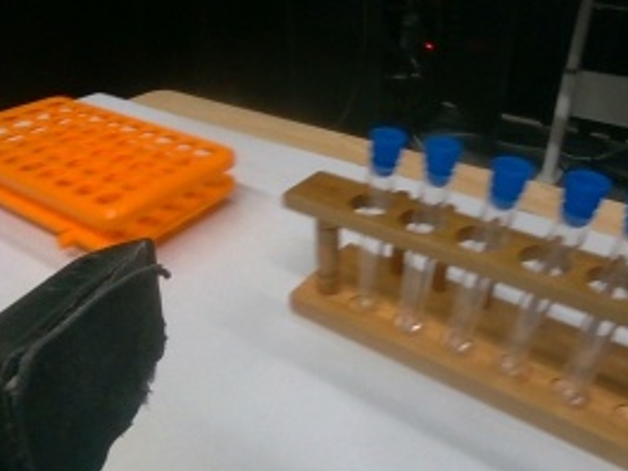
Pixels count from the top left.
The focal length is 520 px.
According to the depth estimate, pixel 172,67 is 1.65 meters from the camera.
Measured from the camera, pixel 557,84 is 2.04 meters away.
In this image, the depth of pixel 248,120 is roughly 0.65 meters.
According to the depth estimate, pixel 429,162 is 0.23 meters from the camera.
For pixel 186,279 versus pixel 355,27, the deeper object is pixel 355,27.
